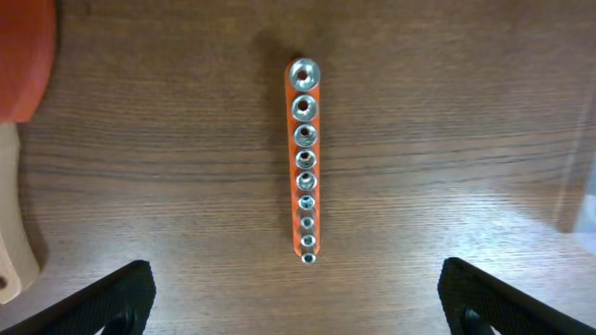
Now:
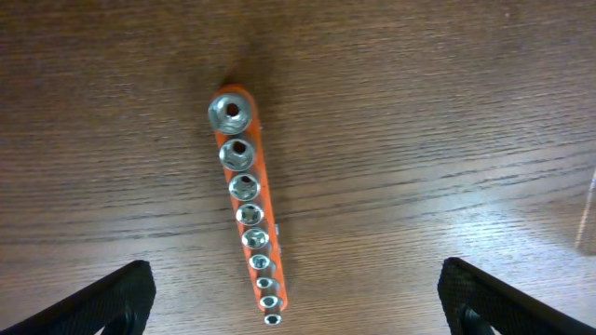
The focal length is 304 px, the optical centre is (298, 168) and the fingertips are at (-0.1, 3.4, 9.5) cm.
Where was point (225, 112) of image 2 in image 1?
[297, 75]
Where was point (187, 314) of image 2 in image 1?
[229, 258]
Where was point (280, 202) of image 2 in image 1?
[324, 160]
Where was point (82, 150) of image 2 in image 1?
[173, 100]
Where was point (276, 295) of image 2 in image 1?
[314, 236]
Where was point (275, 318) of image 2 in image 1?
[311, 257]
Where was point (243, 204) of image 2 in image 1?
[301, 150]
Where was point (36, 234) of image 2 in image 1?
[118, 170]
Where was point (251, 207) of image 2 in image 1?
[307, 154]
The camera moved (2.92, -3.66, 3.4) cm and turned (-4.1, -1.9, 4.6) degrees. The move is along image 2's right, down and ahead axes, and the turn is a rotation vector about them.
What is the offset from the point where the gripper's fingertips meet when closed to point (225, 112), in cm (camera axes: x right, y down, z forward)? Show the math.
In image 1: (297, 75)
Lens distortion: small
Corrected for the turn = (297, 75) rotated by (4.1, 1.9, -4.6) degrees = (299, 51)
Shift in x = 299 - 225 = 74 px
Pixels from centre = 299 - 298 = 1 px
Depth = (focal length · move right - pixels from centre · move ahead) / shift = (304 · 2.92 - 1 · 3.4) / 74 = (887.68 - 3.4) / 74 = 884.28 / 74 = 11.9 cm
Right of the camera = (x - centre x) · depth / focal length = (225 - 298) · 11.9 / 304 = -2.9 cm
Down from the camera = (y - centre y) · depth / focal length = (112 - 168) · 11.9 / 304 = -2.2 cm
Offset = (right, down, depth) - fingertips = (-2.9, -2.2, 11.9) - (-0.1, 3.4, 9.5) = (-2.8, -5.6, 2.4) cm
Is that point where the fingertips would close? no
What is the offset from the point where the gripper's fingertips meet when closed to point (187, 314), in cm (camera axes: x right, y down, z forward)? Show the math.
In image 1: (229, 258)
Lens distortion: small
Corrected for the turn = (229, 258) rotated by (4.1, 1.9, -4.6) degrees = (247, 239)
Shift in y = 239 - 314 = -75 px
Pixels from centre = 239 - 168 = 71 px
Depth = (focal length · move down - pixels from centre · move ahead) / shift = (304 · (-3.66) - 71 · 3.4) / (-75) = (-1112.64 - 241.4) / (-75) = -1354.04 / (-75) = 18.1 cm
Right of the camera ≈ -6.6 cm
Down from the camera ≈ 8.8 cm
Offset = (right, down, depth) - fingertips = (-6.6, 8.8, 18.1) - (-0.1, 3.4, 9.5) = (-6.5, 5.4, 8.6) cm
Is that point where the fingertips would close? no
